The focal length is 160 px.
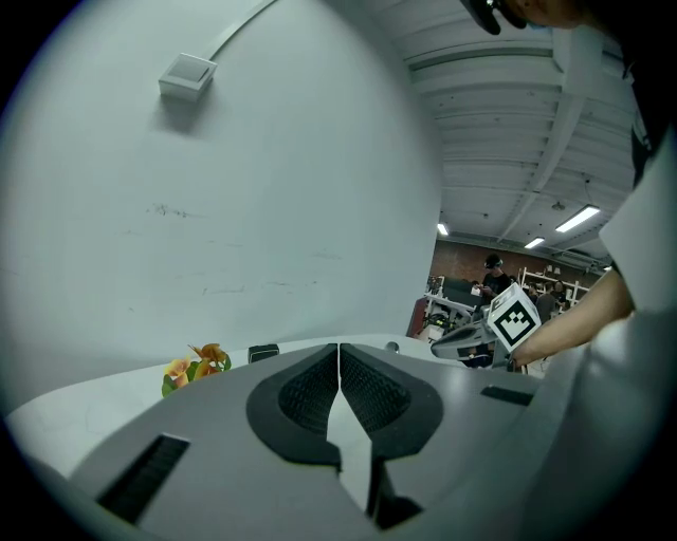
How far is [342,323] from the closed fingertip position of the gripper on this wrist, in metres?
0.535

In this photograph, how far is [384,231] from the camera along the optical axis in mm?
705

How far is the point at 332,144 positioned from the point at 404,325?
4.631 ft

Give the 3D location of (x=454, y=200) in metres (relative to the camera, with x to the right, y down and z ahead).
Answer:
(2.350, -1.415, 2.705)

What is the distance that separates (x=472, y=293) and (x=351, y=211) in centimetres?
349.1

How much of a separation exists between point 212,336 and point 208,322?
35 millimetres

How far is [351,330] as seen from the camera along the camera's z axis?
2.229 feet

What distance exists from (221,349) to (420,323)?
5.798 feet

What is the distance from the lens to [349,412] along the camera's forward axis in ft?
0.788

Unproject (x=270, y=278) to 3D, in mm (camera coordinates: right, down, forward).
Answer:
(-166, 22, 365)

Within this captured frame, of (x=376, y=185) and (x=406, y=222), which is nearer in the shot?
(x=376, y=185)

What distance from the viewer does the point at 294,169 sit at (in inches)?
13.46

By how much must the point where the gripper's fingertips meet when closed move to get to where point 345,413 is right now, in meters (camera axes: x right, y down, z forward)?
(0.003, 0.215, 0.126)

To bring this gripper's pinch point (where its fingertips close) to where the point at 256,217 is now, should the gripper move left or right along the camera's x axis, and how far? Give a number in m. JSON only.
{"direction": "left", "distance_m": 0.185}

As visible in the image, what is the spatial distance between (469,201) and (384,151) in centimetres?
318.8

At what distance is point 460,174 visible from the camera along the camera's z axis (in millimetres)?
1836

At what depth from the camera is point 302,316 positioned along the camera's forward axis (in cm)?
46.0

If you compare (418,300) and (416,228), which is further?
(418,300)

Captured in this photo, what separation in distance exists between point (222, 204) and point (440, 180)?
1874 mm

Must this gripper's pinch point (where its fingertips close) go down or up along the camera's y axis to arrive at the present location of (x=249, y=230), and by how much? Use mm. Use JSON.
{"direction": "up", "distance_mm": 134}

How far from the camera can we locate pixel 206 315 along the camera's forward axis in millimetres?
268

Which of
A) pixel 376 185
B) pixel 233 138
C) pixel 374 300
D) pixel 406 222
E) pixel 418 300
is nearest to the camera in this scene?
pixel 233 138

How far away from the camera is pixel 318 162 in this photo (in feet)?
1.259

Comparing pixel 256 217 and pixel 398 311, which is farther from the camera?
pixel 398 311

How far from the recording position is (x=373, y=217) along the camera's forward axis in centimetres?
62.0

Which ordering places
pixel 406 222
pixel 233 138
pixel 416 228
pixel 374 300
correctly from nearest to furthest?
pixel 233 138 < pixel 374 300 < pixel 406 222 < pixel 416 228

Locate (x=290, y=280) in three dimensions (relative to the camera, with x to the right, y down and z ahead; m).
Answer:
(-0.128, 0.030, 0.407)
